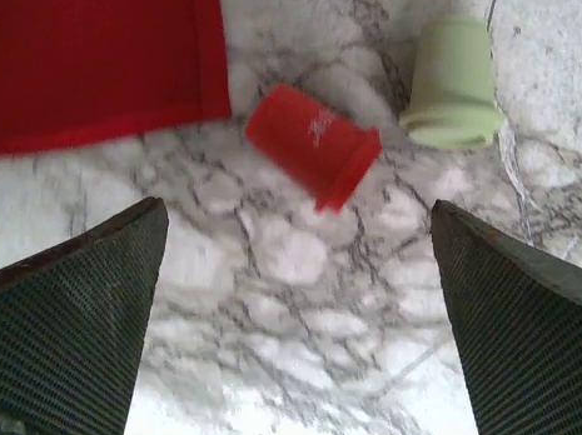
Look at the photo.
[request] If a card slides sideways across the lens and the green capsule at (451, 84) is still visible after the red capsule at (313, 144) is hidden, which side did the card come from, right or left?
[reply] left
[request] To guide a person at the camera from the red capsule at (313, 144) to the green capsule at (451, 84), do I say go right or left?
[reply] right
